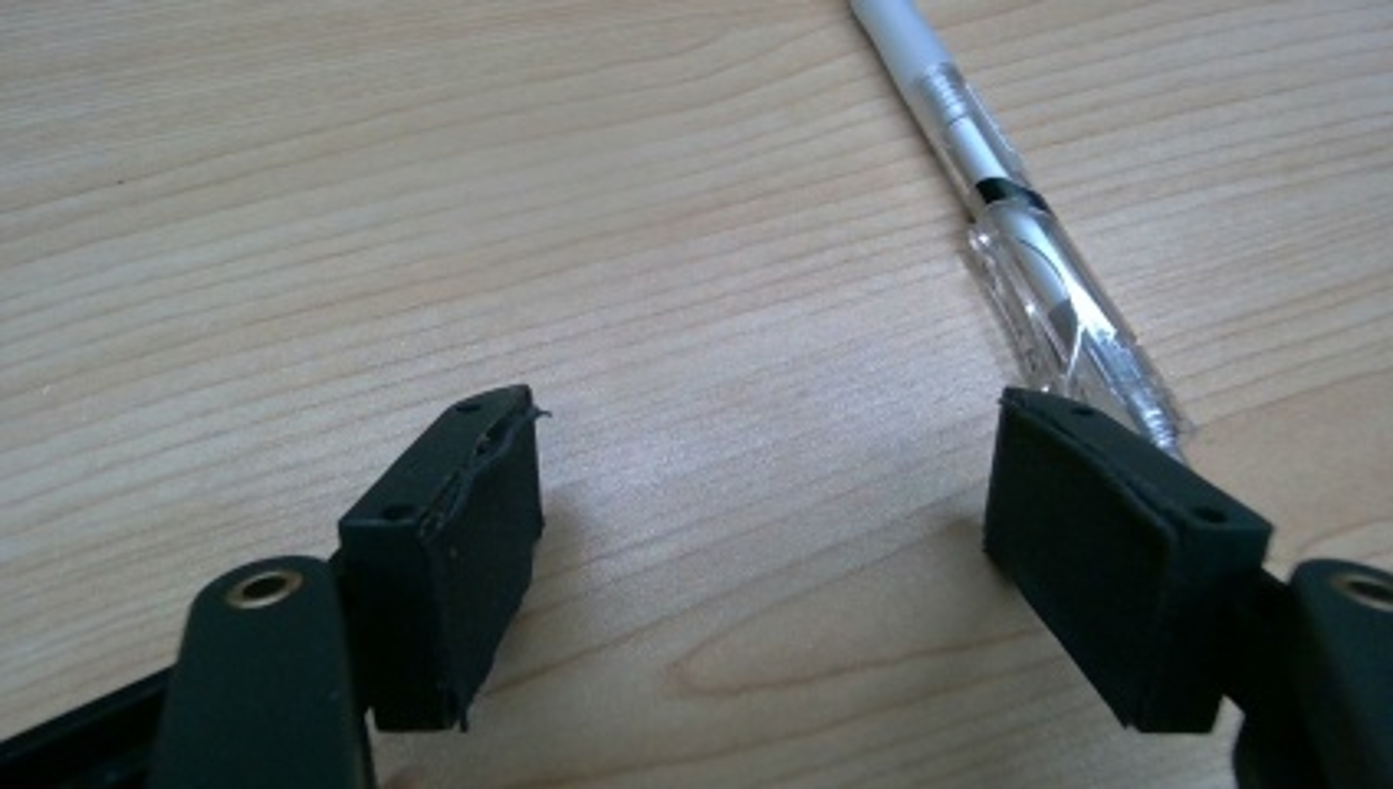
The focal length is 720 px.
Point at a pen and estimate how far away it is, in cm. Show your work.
Location: (1085, 363)
Opposite edges: (975, 256), (1049, 208)
Size in the image = √((1049 - 975)² + (256 - 208)²) = 88 px
Real size ≈ 1.5 cm
Distance = focal length × real size / size in the image = 720 × 1.5 / 88 = 12.3 cm
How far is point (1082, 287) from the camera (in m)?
0.121
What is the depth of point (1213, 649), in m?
0.065
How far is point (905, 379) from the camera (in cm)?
12.1
